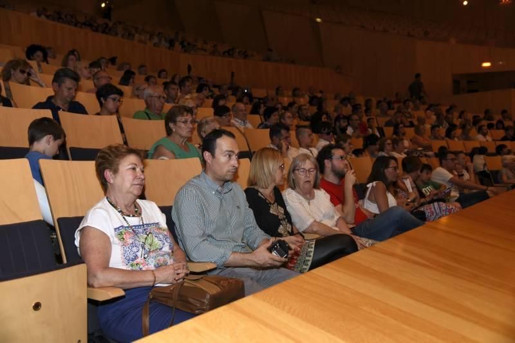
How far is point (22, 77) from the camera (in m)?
3.656
